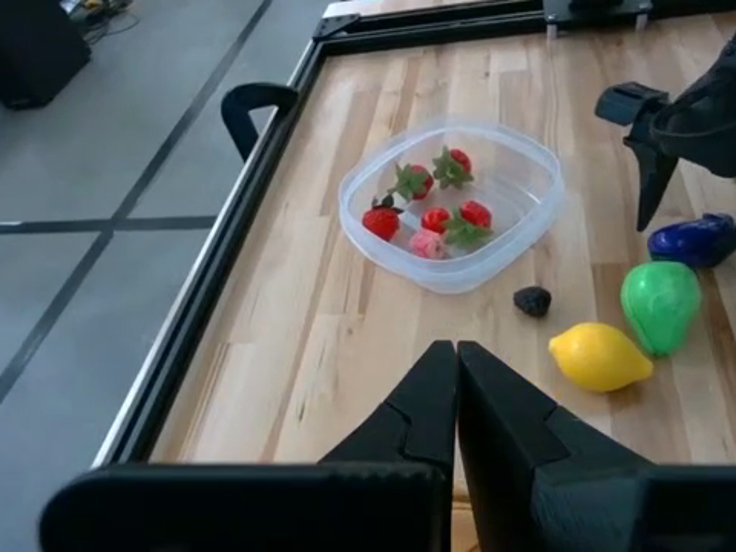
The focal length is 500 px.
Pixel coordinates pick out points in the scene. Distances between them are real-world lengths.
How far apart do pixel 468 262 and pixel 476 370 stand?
31.4 centimetres

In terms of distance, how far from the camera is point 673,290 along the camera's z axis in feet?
0.983

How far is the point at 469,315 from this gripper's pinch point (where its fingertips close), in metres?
0.287

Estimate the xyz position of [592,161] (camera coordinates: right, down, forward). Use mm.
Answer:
(220, -112, 467)

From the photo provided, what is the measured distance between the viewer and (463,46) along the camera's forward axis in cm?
67.7

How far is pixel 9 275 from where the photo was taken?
225.1cm

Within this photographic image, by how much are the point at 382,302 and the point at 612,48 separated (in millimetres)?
454

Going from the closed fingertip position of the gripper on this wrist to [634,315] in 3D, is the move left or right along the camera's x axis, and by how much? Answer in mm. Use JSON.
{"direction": "right", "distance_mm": 155}

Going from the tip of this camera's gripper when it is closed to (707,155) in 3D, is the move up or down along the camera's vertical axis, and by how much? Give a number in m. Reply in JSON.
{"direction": "up", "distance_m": 0.095}

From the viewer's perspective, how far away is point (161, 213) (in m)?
2.279

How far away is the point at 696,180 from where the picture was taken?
1.376ft

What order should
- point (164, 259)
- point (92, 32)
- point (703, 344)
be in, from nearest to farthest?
point (703, 344) < point (164, 259) < point (92, 32)

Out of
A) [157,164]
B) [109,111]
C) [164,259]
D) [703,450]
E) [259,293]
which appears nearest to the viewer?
[703,450]

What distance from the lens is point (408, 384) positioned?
8.1 cm

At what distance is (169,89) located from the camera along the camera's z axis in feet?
10.208

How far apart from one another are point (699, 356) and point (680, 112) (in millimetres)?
163

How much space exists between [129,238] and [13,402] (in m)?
0.757

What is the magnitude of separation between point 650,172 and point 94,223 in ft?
8.136

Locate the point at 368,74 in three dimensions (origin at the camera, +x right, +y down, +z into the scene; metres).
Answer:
(0.002, -0.276, 0.685)

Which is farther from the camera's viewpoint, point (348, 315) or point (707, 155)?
point (348, 315)

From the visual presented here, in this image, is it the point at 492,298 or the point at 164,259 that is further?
the point at 164,259

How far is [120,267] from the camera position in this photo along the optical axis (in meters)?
2.096

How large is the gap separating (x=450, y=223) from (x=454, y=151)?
101mm

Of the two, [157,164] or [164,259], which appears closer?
[164,259]

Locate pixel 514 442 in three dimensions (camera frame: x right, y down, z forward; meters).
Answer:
(0.019, 0.022, 0.063)

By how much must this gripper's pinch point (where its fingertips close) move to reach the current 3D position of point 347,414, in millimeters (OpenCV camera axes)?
(-35, 80, 253)

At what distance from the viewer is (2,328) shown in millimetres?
2032
